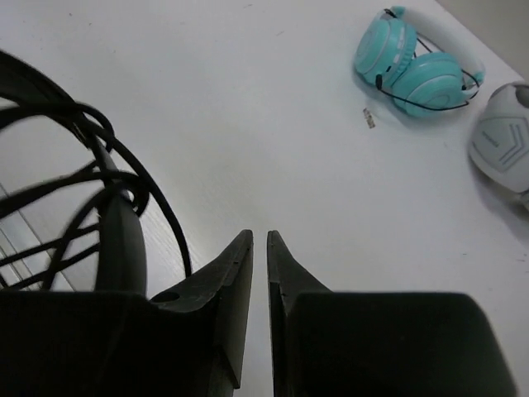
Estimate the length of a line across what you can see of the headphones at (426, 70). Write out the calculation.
Physical size ≈ 16.9 cm
Opposite edges: (369, 26), (468, 103)
Size in pixels = √((468 − 369)² + (103 − 26)²) = 125 px
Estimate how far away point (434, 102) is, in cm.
40.4
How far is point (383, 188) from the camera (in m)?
0.392
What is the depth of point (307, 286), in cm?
8.3
